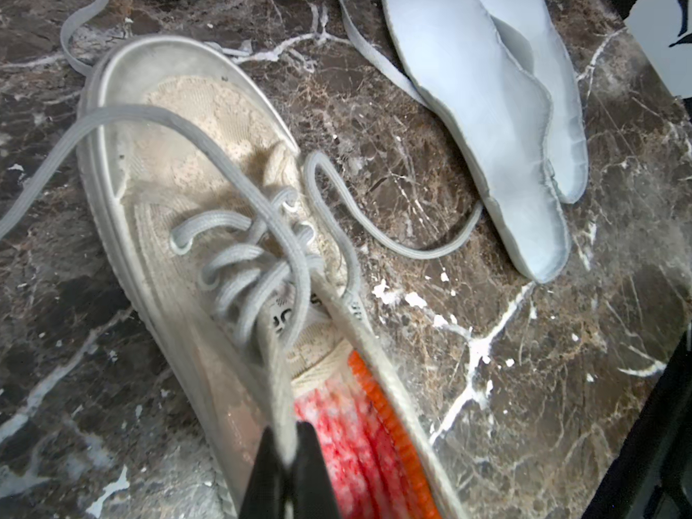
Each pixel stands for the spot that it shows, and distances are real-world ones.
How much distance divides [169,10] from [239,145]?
0.112 metres

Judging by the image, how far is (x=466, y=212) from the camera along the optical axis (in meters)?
0.264

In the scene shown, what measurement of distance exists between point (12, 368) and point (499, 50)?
0.346 m

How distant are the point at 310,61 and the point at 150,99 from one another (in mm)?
135

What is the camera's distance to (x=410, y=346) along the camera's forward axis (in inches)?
8.52

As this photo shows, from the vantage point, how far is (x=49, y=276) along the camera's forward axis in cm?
13.2

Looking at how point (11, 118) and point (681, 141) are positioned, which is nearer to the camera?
point (11, 118)

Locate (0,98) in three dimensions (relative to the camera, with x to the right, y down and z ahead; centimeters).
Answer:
(-16.1, -7.1, 13.3)

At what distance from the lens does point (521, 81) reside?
27.1 centimetres

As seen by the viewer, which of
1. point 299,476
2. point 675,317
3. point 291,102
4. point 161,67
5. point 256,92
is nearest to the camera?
point 299,476

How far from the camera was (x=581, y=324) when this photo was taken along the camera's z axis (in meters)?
0.293

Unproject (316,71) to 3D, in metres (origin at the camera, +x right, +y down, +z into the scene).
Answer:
(-0.021, -0.117, 0.226)

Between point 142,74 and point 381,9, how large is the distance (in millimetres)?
216

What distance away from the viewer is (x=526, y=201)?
269 millimetres

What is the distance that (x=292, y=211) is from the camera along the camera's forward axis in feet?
0.533

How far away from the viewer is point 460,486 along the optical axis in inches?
8.39

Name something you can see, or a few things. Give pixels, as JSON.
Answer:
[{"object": "red insole", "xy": [363, 456]}, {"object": "beige lace-up shoe", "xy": [202, 183]}]

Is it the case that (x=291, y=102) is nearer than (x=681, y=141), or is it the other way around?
(x=291, y=102)
